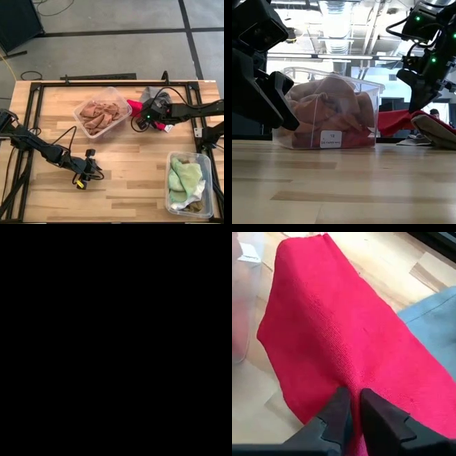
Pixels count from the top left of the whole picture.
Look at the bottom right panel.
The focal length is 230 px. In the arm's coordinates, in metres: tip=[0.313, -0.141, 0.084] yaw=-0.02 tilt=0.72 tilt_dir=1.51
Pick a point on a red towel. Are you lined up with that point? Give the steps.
Red towel: pixel (338, 344)
Going straight down, the gripper lands at: (341, 417)
Error right in the picture ~ -0.009 m
Error up in the picture ~ 0.026 m
Picture right, in the arm's axes = (cos(yaw), sin(yaw)) = (cos(-0.02), sin(-0.02)) = (1.000, -0.020)
Picture up, in the arm's axes = (-sin(yaw), cos(yaw)) = (0.020, 1.000)
Move = error right * picture right + error up * picture up = -0.009 * (1.000, -0.020) + 0.026 * (0.020, 1.000) = (-0.008, 0.026) m
Goal = tip + move = (0.313, -0.141) + (-0.008, 0.026) = (0.305, -0.115) m
Distance to move = sqrt((-0.008)**2 + 0.026**2) = 0.027 m
Lined up (within 0.02 m)? 0.027 >= 0.02, so no
